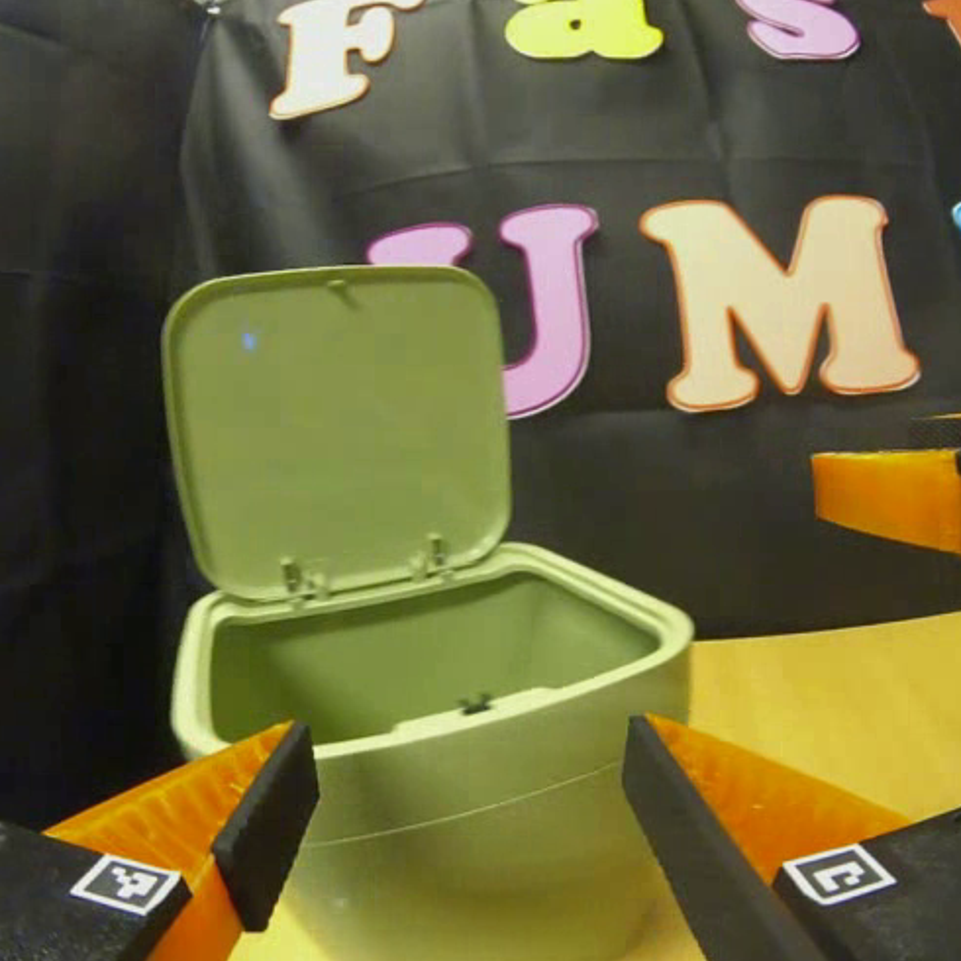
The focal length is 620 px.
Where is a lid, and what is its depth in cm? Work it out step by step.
Pixel: (334, 361)
Opposite edges: (170, 444), (504, 414)
Apparent size = sqrt((504 - 170)^2 + (444 - 414)^2) = 335 px
True size: about 19.1 cm
Depth = focal length * true size / apparent size = 620 * 19.1 / 335 = 35.3 cm
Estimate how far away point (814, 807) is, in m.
0.086
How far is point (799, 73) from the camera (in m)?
0.629
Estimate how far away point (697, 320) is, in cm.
69.7
